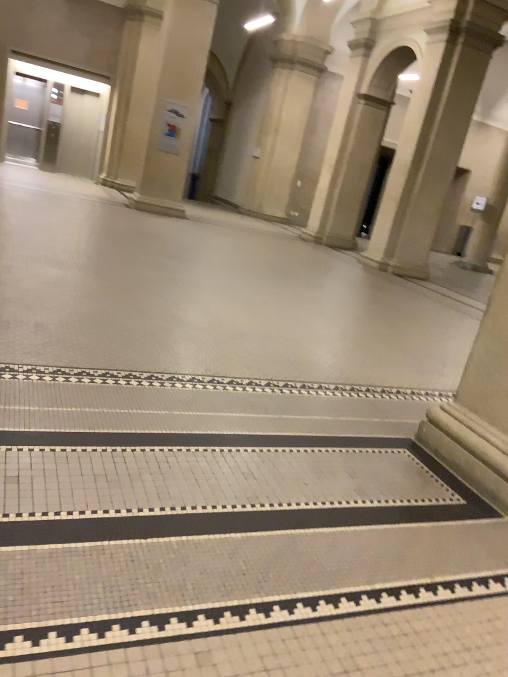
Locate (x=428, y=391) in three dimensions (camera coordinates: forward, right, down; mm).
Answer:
(3992, 1243, 427)

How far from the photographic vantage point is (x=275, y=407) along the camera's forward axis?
3.18 metres

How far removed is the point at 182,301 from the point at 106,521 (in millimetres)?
3069

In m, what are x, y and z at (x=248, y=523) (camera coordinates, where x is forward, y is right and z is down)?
(2.07, -0.02, 0.71)

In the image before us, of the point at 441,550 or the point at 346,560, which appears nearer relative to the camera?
the point at 346,560

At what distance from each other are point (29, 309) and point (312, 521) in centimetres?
256

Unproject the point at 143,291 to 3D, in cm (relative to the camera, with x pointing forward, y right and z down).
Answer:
(485, -95, -35)

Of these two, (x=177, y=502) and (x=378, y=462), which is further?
(x=378, y=462)

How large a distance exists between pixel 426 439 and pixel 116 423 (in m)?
1.64

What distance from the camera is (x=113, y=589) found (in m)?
1.61

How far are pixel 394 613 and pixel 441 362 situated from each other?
334 centimetres

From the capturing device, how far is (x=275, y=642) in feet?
5.14

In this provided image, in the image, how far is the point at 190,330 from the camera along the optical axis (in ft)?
13.6

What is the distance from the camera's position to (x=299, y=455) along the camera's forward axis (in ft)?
8.88

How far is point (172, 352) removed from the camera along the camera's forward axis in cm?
366

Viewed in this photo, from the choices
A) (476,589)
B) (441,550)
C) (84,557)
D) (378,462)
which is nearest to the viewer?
(84,557)

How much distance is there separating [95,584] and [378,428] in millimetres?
2007

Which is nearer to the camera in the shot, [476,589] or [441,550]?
[476,589]

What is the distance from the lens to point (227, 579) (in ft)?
5.79

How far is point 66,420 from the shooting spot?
98.2 inches

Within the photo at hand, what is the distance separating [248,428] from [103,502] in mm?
1011

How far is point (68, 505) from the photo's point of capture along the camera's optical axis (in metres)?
1.92

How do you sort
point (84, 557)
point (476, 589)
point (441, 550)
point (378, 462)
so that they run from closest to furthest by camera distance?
point (84, 557) → point (476, 589) → point (441, 550) → point (378, 462)
